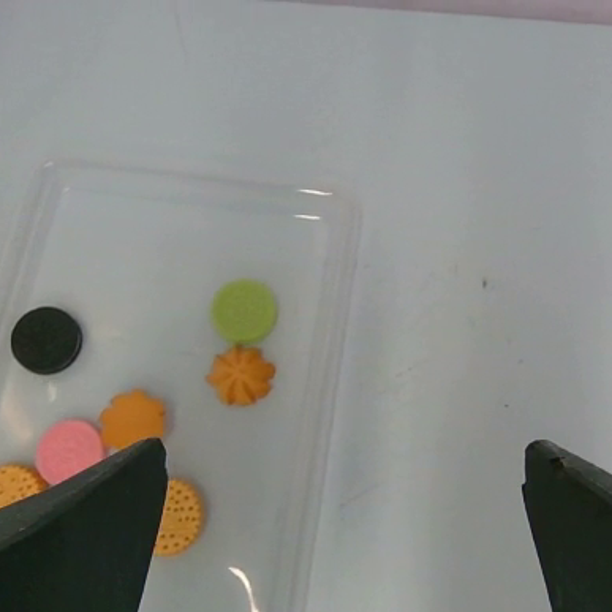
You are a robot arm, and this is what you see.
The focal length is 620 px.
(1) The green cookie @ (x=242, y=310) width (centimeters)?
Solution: about 4.6cm
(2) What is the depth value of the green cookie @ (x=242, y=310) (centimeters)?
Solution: about 42.3cm
